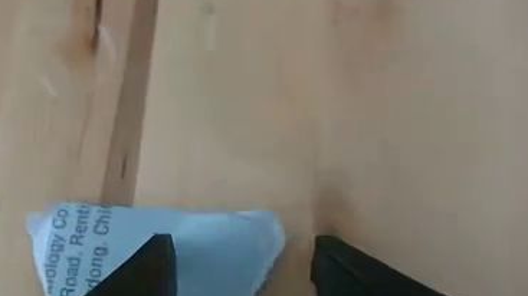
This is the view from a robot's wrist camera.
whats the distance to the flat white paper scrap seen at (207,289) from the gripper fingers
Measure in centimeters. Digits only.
1.3
